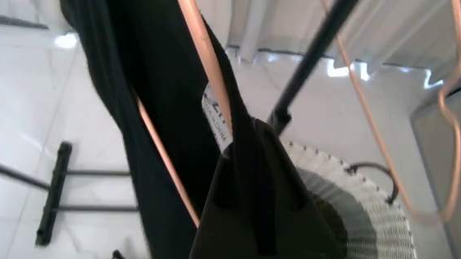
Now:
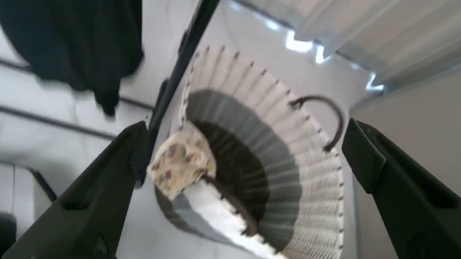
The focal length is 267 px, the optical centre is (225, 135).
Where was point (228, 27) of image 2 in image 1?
[271, 79]
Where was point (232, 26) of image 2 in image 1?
[275, 77]
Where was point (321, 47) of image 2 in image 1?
[364, 64]
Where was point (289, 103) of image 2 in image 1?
[345, 170]
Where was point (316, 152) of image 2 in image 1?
[380, 203]
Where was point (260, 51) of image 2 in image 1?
[305, 91]
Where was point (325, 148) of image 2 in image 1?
[387, 201]
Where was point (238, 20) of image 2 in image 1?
[278, 70]
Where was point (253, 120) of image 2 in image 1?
[316, 179]
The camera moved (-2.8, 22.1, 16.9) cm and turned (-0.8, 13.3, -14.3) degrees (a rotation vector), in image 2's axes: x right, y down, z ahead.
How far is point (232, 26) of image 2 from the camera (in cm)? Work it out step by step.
Same point in image 1: (275, 77)
Lens distortion: small
Without the rotation = (275, 77) rotated by (0.8, -13.3, 14.3) degrees = (226, 81)
Shift in y = 81 − 26 = 55 px
Pixels from centre = 81 − 135 = -54 px
Depth = (focal length × move down − pixels from centre × move ahead) ÷ shift = (267 × 22.1 − (-54) × 16.9) ÷ 55 = (5900.7 − (-912.6)) ÷ 55 = 6813.3 ÷ 55 = 123.9 cm
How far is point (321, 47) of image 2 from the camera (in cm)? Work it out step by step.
Same point in image 1: (364, 64)
Lens distortion: small
Without the rotation = (364, 64) rotated by (0.8, -13.3, 14.3) degrees = (305, 93)
Shift in y = 93 − 47 = 46 px
Pixels from centre = 93 − 135 = -42 px
Depth = (focal length × move down − pixels from centre × move ahead) ÷ shift = (267 × 22.1 − (-42) × 16.9) ÷ 46 = (5900.7 − (-709.8)) ÷ 46 = 6610.5 ÷ 46 = 143.7 cm
